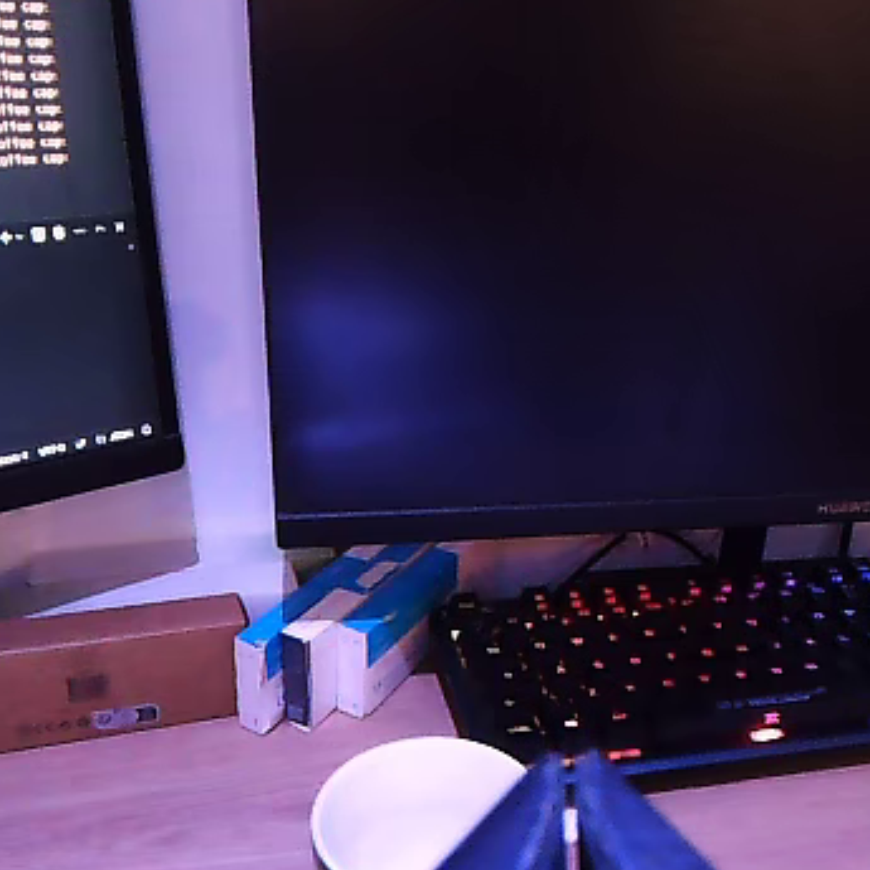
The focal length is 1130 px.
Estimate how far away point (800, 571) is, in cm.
67.3
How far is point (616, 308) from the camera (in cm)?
47.9
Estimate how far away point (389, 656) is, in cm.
58.2
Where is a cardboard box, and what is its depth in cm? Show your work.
Location: (18, 684)
Endpoints: (68, 616), (88, 738)
Size in the image = √((88 - 68)² + (738 - 616)²) = 124 px
Actual size ≈ 5.8 cm
Depth = focal length × actual size / size in the image = 1130 × 5.8 / 124 = 52.9 cm
